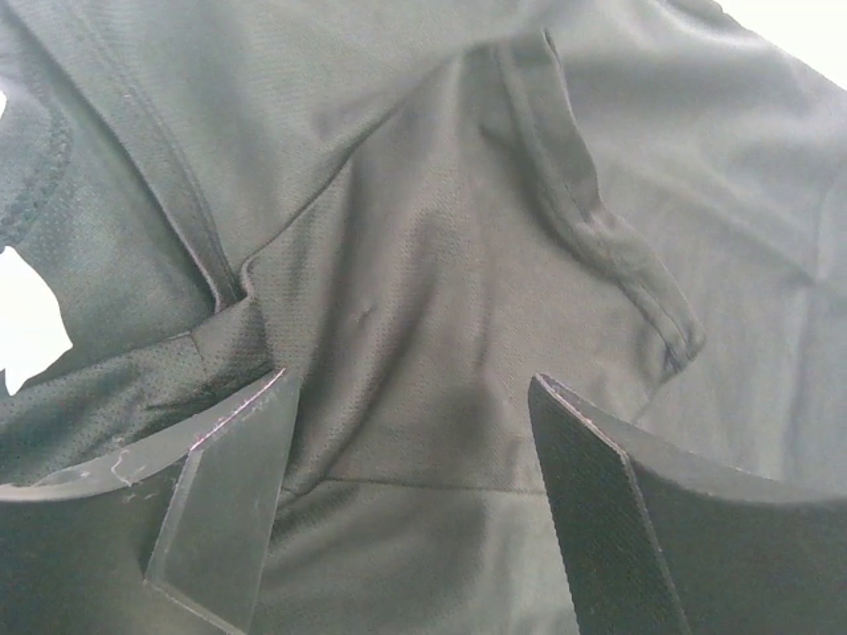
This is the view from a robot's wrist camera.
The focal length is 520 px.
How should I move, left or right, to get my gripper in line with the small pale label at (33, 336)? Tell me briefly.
From the hand's current position, the small pale label at (33, 336) is to the left.
